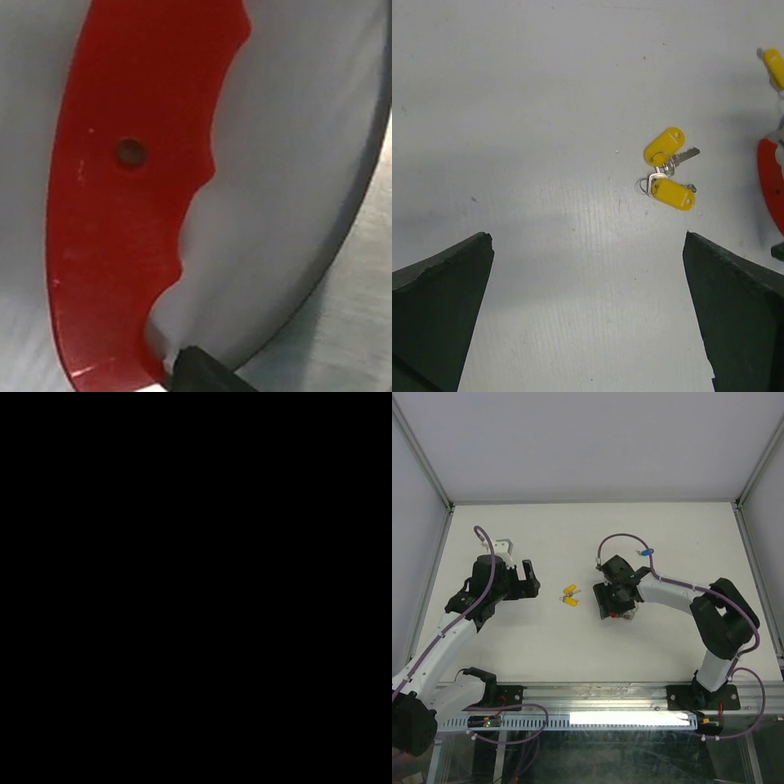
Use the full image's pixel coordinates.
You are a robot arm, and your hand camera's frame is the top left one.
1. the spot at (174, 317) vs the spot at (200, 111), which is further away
The spot at (174, 317).
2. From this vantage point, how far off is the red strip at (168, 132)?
125 millimetres.
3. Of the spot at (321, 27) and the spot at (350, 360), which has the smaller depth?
The spot at (321, 27).
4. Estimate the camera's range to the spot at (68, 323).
139 millimetres.
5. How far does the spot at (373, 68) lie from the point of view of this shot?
126 millimetres.
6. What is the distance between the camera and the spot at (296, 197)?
135 millimetres.
